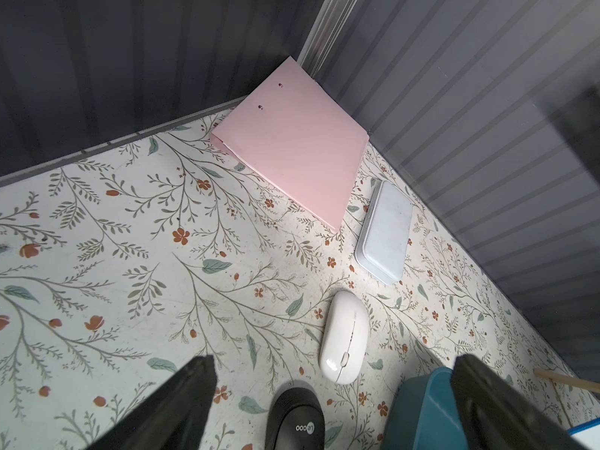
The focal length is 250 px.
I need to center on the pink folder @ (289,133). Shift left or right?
left
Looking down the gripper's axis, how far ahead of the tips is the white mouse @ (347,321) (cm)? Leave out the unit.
18.1
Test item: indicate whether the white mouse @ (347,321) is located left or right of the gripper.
right
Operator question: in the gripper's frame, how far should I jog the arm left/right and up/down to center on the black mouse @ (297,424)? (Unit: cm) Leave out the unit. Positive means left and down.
[3.3, 19.0]
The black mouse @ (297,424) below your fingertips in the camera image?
yes
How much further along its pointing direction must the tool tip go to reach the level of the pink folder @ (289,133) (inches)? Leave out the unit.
16.1
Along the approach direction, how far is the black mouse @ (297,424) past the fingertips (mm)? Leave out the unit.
77
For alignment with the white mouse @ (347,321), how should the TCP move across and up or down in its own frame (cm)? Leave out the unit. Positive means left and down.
[-2.2, 16.8]
